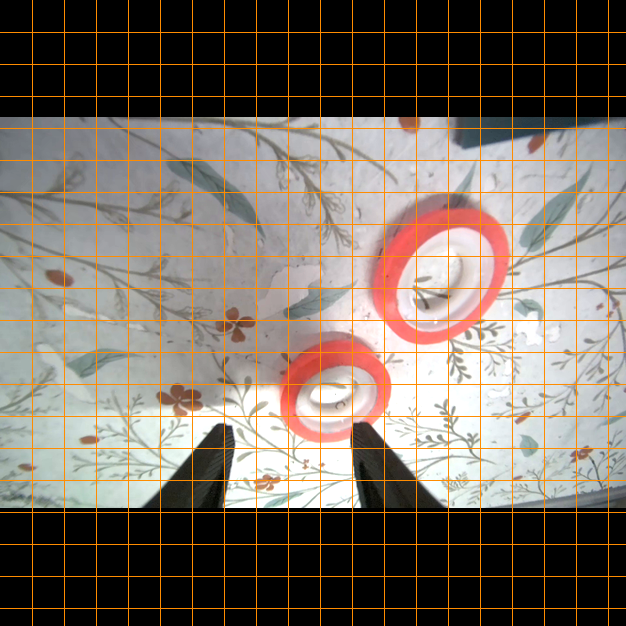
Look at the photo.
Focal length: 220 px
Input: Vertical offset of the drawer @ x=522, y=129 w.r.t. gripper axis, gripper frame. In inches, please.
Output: Up 4.1 in
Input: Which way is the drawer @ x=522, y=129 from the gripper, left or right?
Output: Right
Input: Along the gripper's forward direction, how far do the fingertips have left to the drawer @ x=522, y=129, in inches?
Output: Approximately 1.0 in
